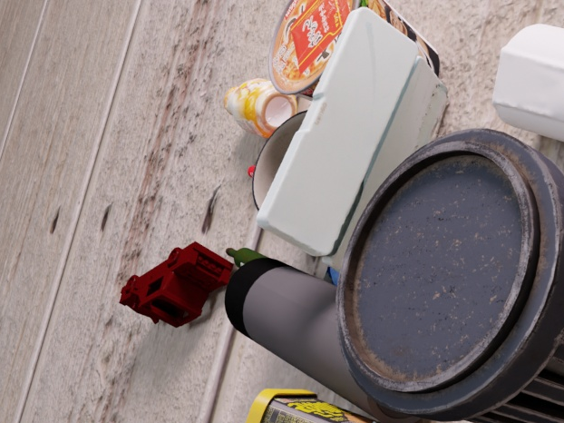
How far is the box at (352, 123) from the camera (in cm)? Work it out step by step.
Edges: (409, 36), (307, 254)
True size ~ 19.9 cm
Apparent size = sqrt((409 - 307)**2 + (254 - 36)**2) = 241 px
Focal length ~ 830 px
Depth = focal length * true size / apparent size = 830 * 19.9 / 241 = 68.5 cm
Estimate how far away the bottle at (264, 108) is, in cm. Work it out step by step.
Edges: (230, 88), (286, 121)
True size ~ 7.4 cm
Apparent size = sqrt((286 - 230)**2 + (121 - 88)**2) = 65 px
Depth = focal length * true size / apparent size = 830 * 7.4 / 65 = 94.5 cm
